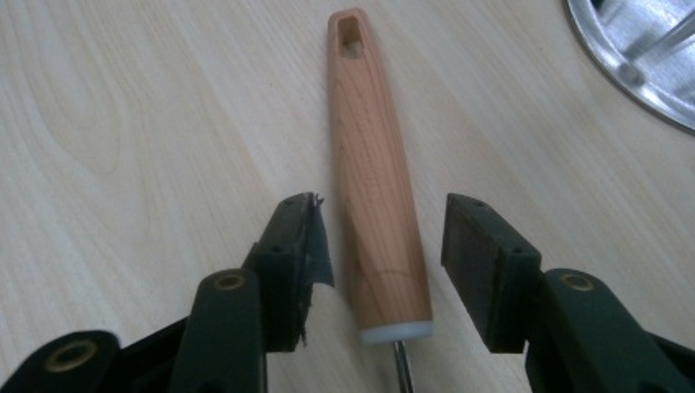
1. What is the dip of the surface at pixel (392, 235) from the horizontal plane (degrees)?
8
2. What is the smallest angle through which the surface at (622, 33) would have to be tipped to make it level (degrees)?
2
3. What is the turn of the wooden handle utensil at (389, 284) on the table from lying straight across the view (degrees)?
84
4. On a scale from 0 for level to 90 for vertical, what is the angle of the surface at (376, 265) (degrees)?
16
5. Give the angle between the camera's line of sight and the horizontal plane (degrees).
74
